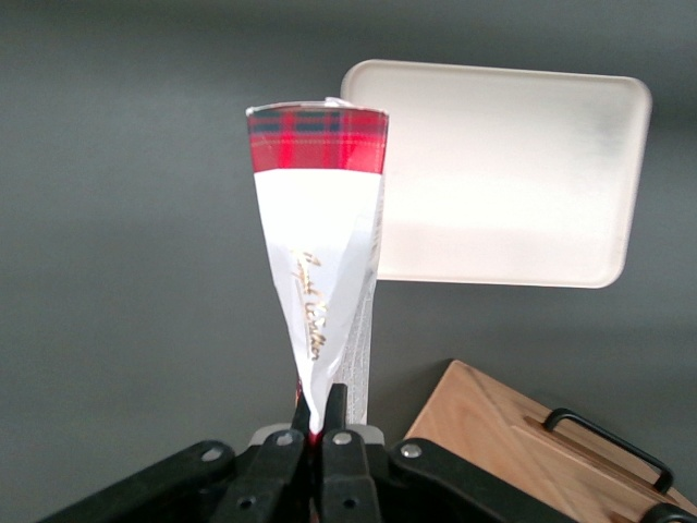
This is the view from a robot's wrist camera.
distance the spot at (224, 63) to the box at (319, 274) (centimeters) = 47.2
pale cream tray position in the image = (511, 163)
